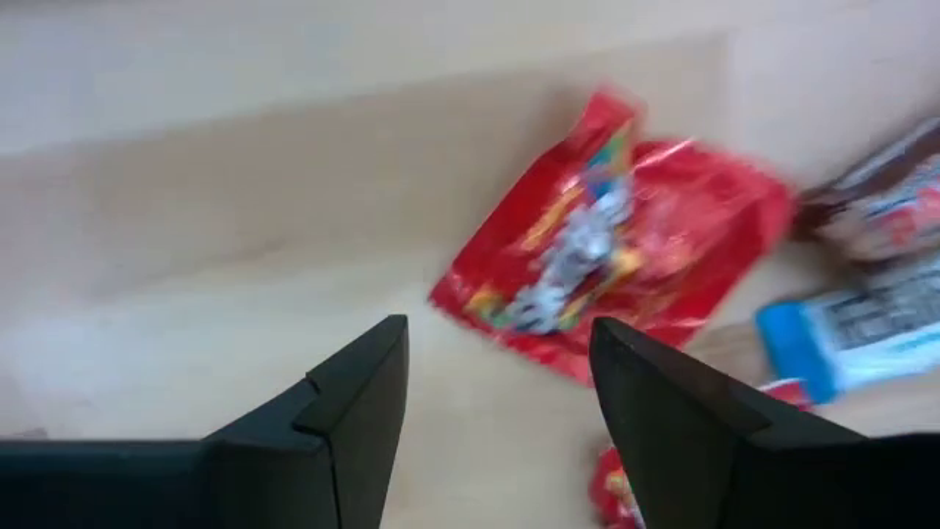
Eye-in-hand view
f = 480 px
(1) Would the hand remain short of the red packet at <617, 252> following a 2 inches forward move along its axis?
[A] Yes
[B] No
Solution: B
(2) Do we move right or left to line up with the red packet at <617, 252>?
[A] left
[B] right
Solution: B
